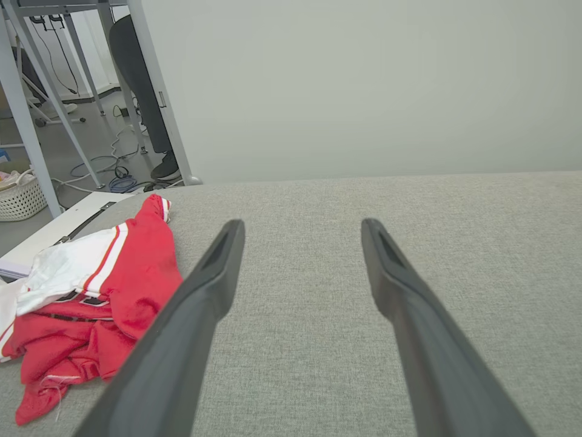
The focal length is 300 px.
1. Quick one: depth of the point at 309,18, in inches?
20.3in
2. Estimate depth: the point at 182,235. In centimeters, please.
36.7cm
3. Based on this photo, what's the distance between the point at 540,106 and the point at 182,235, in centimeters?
71.9cm
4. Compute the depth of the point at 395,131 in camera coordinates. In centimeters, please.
63.5cm
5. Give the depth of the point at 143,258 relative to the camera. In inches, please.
10.9in
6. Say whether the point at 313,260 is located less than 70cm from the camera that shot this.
yes
